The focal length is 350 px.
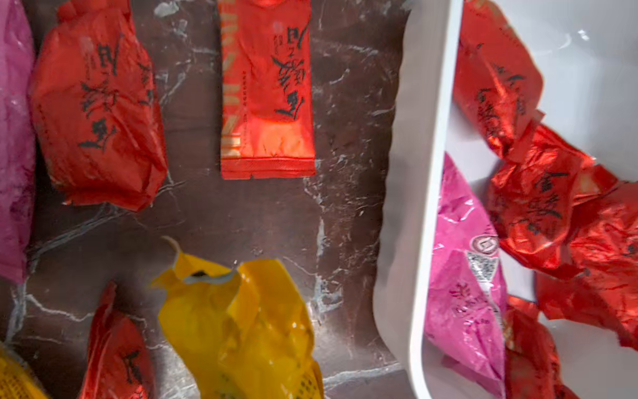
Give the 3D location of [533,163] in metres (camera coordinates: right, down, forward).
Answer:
(0.126, -0.021, 0.235)

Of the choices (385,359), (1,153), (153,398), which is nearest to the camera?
(1,153)

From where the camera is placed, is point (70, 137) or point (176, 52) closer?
point (70, 137)

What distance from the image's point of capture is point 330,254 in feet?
0.73

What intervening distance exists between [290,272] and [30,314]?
13.8 centimetres

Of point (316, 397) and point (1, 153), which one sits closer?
point (316, 397)

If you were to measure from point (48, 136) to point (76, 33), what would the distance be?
0.143ft

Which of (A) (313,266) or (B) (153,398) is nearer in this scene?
(B) (153,398)

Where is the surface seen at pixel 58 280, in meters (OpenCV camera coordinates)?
(-0.133, 0.039, 0.164)

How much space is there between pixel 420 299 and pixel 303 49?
0.440ft

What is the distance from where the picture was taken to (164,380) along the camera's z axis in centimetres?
18.5

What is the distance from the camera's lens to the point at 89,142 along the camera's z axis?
0.14 m

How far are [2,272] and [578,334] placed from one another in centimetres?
33.1

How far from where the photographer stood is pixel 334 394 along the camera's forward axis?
22.5cm

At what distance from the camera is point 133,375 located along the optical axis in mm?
143

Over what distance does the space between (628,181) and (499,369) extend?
0.460ft

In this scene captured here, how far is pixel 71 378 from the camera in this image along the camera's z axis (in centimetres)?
16.7

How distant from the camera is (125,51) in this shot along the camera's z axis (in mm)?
141

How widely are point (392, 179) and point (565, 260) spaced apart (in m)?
0.10

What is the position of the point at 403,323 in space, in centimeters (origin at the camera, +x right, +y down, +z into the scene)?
(3.8, 5.5, 17.5)

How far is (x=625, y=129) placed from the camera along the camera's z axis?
10.17 inches

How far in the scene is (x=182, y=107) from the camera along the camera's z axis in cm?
18.6

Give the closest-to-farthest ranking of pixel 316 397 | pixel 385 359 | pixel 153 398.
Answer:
pixel 316 397 → pixel 153 398 → pixel 385 359
